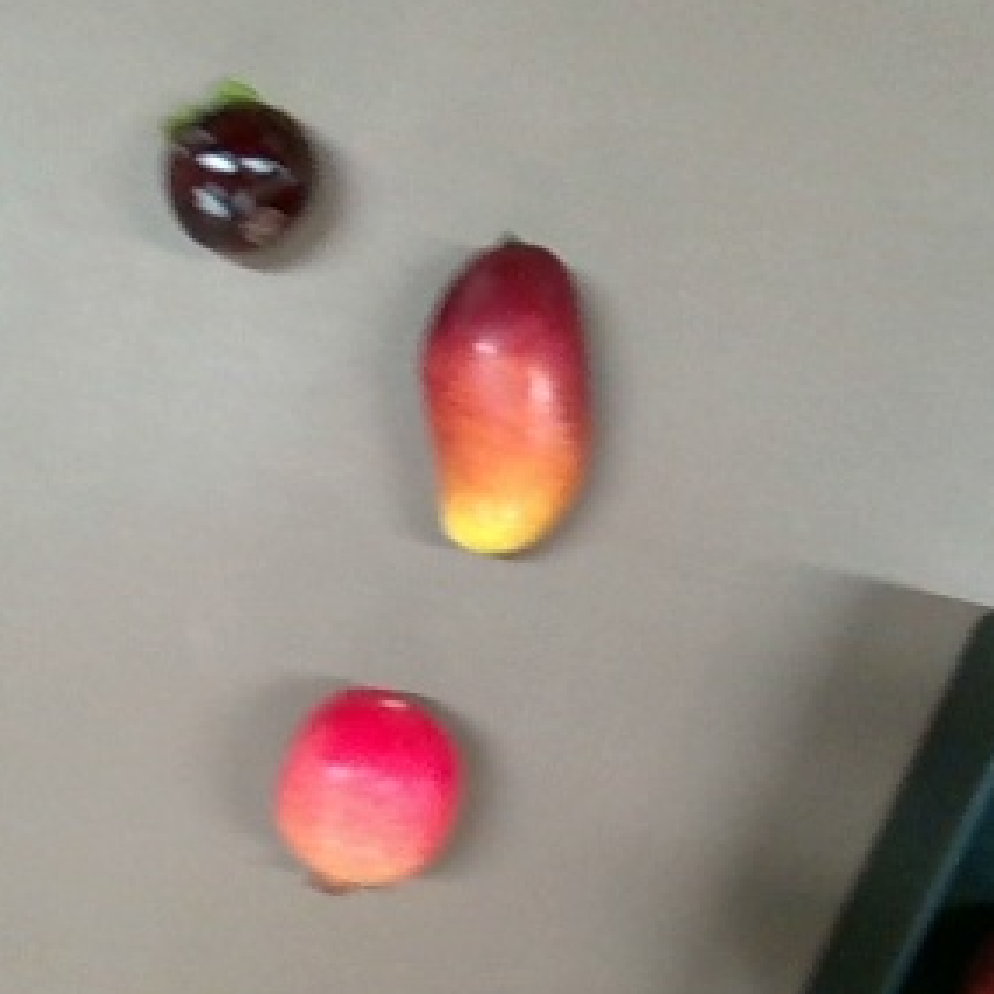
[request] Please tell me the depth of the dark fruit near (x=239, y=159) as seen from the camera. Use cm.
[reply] 51.9 cm, roughly.
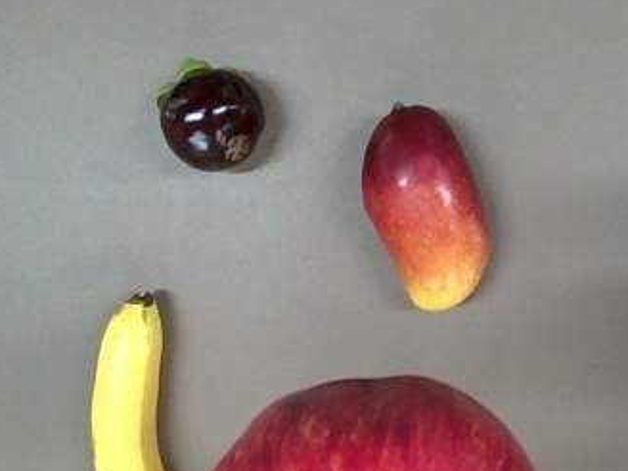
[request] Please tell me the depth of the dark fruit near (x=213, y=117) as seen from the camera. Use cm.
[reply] 42.2 cm, roughly.
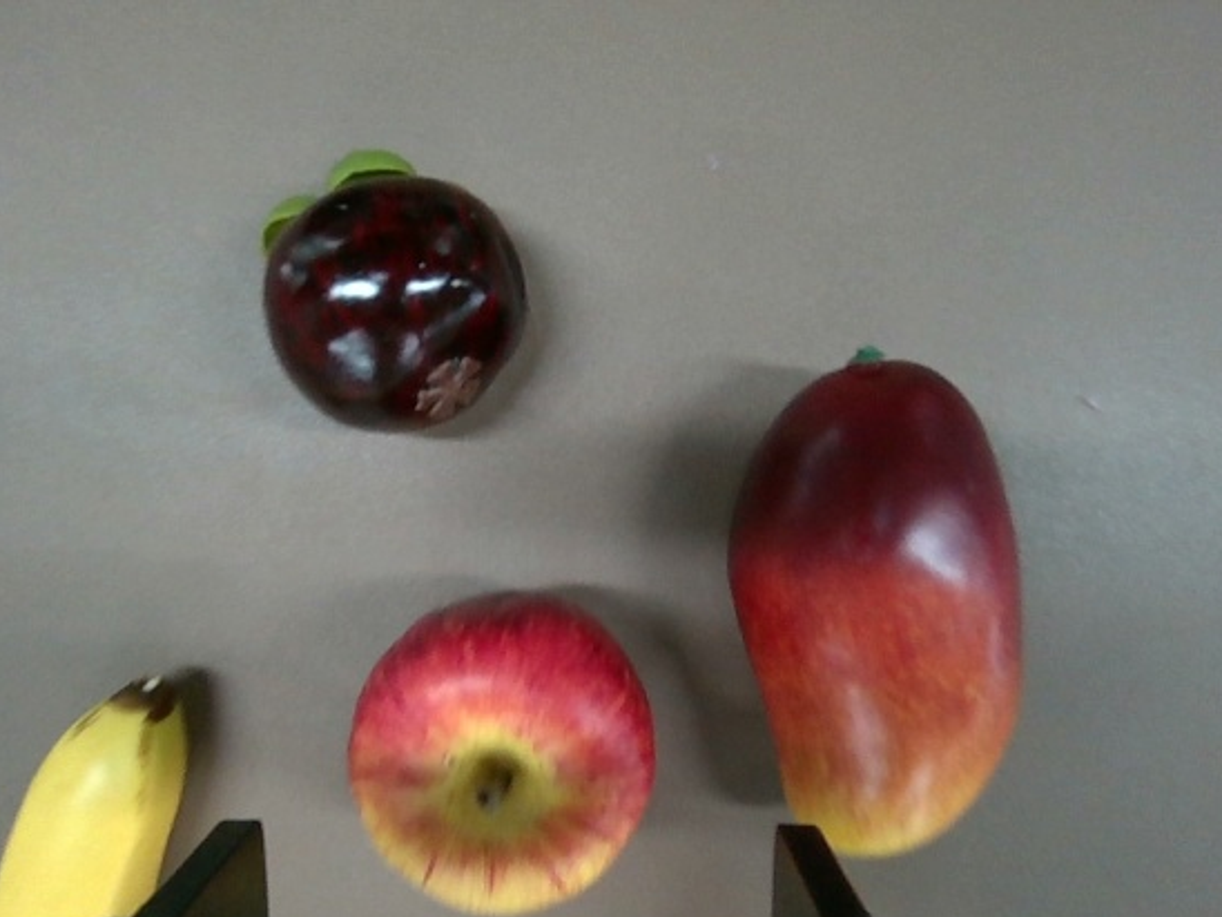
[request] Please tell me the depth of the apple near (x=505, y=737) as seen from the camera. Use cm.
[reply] 18.6 cm, roughly.
